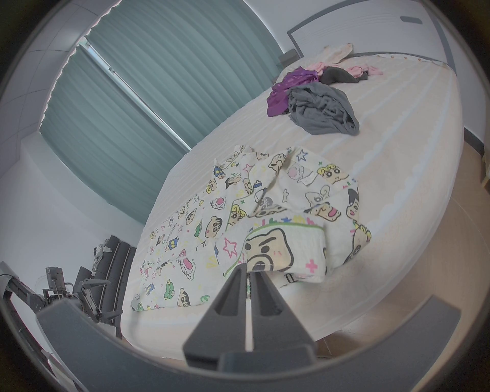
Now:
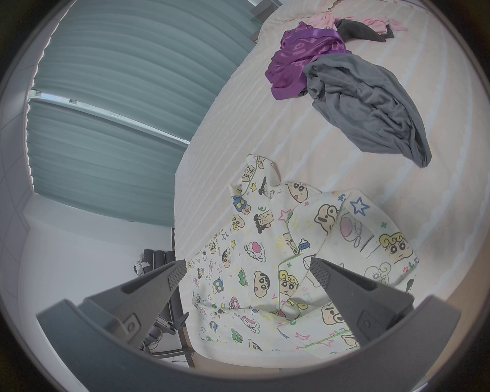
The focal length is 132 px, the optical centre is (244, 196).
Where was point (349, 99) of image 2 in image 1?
[310, 109]
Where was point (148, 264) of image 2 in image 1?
[110, 250]
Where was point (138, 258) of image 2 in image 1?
[102, 242]
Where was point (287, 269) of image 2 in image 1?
[240, 204]
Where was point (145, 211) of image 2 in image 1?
[127, 199]
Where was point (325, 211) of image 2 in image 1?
[276, 159]
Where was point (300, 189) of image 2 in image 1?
[264, 155]
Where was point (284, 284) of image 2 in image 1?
[234, 216]
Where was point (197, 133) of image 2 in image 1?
[202, 140]
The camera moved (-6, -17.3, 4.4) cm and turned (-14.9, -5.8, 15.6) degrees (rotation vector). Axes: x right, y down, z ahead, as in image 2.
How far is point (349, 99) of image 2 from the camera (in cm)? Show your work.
In image 1: (310, 109)
Lens distortion: too large to triangulate
Estimated depth ≈ 16.3 cm
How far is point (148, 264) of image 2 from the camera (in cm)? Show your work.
In image 1: (110, 250)
Lens distortion: too large to triangulate
Estimated depth ≈ 153.6 cm
